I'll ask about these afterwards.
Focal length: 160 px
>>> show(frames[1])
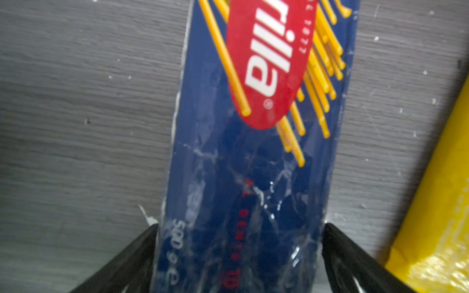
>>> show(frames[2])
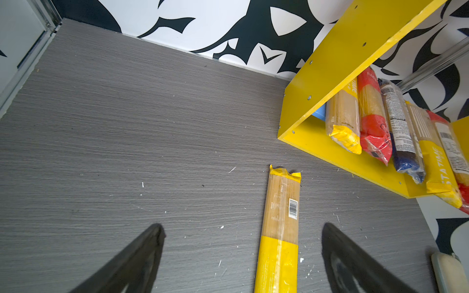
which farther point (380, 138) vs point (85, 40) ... point (85, 40)
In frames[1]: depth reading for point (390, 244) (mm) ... 102
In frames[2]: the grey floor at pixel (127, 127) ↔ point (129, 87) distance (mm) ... 102
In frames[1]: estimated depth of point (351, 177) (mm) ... 100
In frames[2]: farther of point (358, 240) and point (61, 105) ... point (358, 240)
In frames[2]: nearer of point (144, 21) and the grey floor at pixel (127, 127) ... grey floor at pixel (127, 127)
